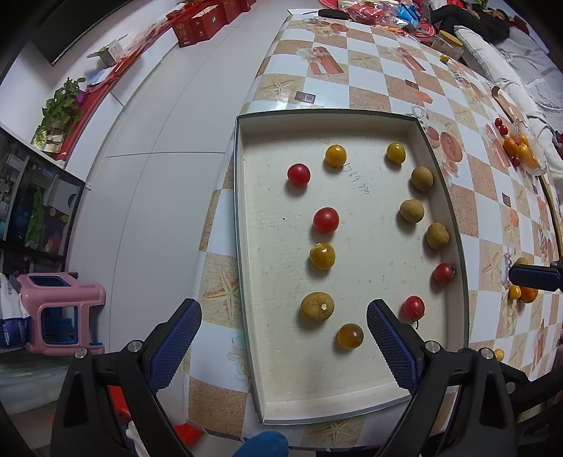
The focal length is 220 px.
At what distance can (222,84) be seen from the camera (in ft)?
3.203

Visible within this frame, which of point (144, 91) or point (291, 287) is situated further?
point (144, 91)

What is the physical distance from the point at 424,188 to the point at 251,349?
0.232 m

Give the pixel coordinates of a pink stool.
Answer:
(59, 312)

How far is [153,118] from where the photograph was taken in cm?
95.2

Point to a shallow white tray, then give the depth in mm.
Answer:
[369,246], 194 mm

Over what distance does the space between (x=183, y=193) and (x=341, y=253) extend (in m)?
0.834

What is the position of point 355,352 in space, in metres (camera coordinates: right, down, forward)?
(0.067, 0.105, 0.175)

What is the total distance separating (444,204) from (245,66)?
1.394 metres

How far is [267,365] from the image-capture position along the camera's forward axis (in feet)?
0.579

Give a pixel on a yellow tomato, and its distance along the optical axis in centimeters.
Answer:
(349, 335), 16.2 centimeters

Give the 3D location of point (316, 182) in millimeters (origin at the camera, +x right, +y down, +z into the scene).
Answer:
(32, -57, 208)

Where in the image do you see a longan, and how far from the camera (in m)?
[316,306], 0.162 m

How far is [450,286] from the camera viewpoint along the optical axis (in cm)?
17.7

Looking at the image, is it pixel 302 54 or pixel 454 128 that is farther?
pixel 302 54

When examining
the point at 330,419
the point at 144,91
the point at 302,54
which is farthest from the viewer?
the point at 144,91

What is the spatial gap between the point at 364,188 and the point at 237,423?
0.278 metres

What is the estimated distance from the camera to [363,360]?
174 millimetres

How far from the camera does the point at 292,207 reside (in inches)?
8.01

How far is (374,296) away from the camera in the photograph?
7.29 inches

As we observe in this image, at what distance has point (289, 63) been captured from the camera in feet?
0.837
